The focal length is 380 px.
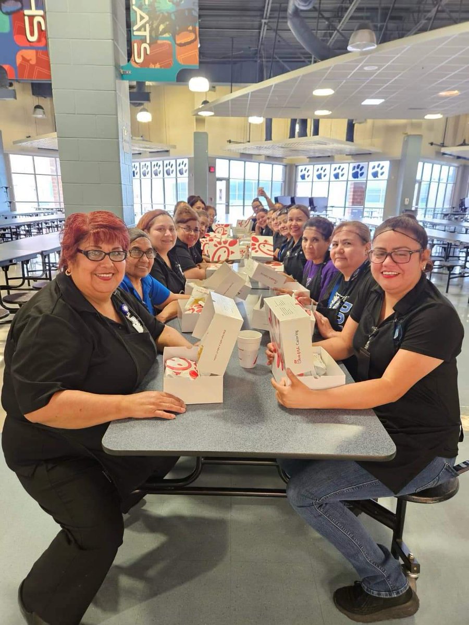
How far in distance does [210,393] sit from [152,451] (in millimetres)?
303

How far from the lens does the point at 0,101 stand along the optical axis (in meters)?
12.6

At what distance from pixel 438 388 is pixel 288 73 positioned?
6.12 meters

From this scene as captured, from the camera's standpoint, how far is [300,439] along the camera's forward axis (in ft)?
3.78

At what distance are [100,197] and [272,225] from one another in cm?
265

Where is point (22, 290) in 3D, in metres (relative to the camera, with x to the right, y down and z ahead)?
(-2.67, -0.28, 4.84)

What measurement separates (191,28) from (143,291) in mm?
2629

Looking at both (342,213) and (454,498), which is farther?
(342,213)

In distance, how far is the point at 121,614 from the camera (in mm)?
1424

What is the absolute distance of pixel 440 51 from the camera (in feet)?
15.5

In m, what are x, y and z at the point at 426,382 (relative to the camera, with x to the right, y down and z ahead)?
(0.67, 0.24, 1.33)

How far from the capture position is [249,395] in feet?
4.65

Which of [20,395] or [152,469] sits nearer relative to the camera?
[20,395]

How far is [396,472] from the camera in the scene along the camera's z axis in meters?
1.34

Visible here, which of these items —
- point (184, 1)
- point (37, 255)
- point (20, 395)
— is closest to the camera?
point (20, 395)

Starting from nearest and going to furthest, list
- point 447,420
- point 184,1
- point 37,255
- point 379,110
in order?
point 447,420
point 184,1
point 37,255
point 379,110

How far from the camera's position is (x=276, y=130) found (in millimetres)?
16031

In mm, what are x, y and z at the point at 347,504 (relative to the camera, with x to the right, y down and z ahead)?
(528, 896, 1787)

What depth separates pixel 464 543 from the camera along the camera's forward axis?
1747 millimetres

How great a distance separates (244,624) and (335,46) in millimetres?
10728

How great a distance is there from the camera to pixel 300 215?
3812 millimetres

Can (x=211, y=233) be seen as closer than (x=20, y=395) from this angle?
No

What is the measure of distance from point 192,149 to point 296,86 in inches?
333
